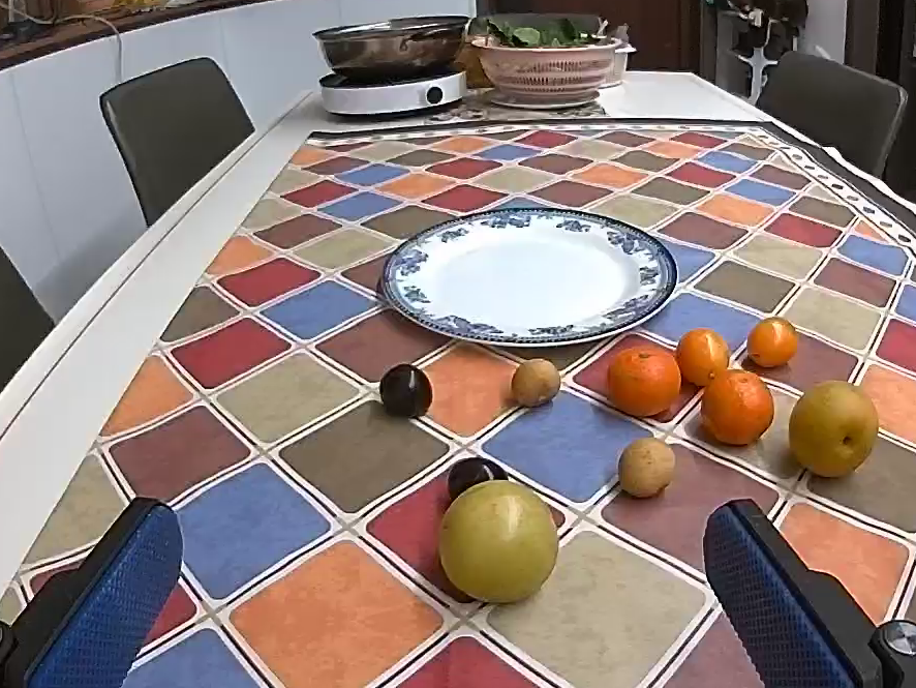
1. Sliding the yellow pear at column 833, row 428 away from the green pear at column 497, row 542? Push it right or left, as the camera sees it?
Right
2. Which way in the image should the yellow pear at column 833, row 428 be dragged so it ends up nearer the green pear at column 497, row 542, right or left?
Left
